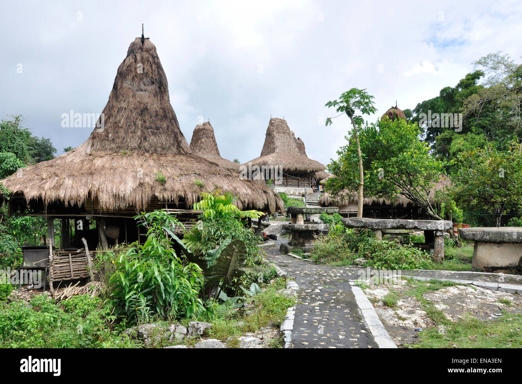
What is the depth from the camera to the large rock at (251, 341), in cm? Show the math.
Edge pixels: (240, 342), (262, 342)
Actual size across the view ~ 28.9 cm
Size in pixels = 262 - 240 = 22 px
Focal length ~ 310 px
Depth = focal length * actual size / size in pixels = 310 * 28.9 / 22 = 407.2 cm
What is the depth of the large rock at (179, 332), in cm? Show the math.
Edge pixels: (169, 331), (187, 331)
Actual size across the view ~ 24.9 cm
Size in pixels = 187 - 169 = 18 px
Depth = focal length * actual size / size in pixels = 310 * 24.9 / 18 = 428.8 cm
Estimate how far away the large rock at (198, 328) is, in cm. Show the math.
Edge pixels: (187, 328), (210, 328)
Actual size across the view ~ 34.0 cm
Size in pixels = 210 - 187 = 23 px
Depth = focal length * actual size / size in pixels = 310 * 34.0 / 23 = 458.3 cm
